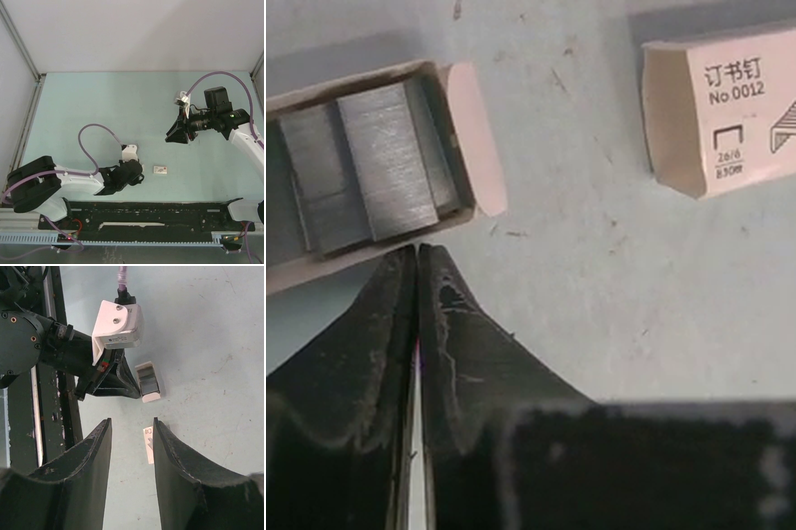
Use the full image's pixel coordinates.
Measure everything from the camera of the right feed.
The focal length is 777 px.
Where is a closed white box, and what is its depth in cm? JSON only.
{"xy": [773, 107], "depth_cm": 15.6}
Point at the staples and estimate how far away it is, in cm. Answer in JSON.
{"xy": [313, 179], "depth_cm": 13.6}
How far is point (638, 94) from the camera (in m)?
0.167
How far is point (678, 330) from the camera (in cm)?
17.3
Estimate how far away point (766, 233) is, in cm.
17.9
